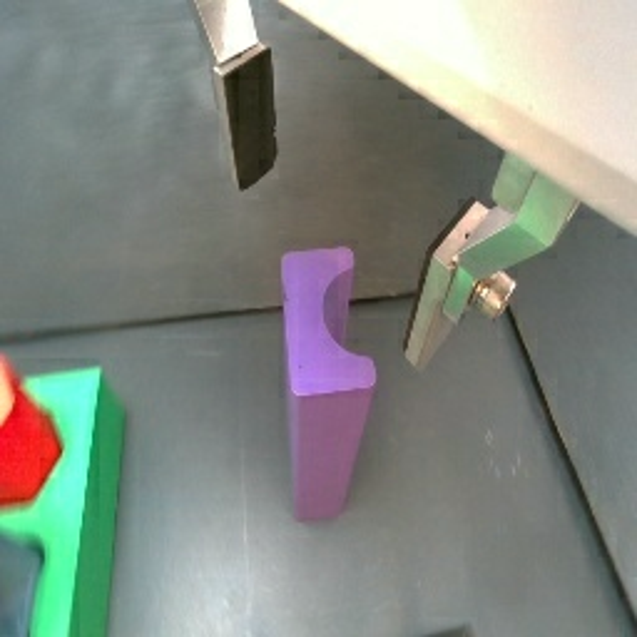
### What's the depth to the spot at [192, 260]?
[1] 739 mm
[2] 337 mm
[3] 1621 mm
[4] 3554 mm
[2]

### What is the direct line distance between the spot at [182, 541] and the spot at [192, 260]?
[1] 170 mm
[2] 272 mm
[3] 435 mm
[1]

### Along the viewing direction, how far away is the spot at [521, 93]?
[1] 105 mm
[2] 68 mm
[2]

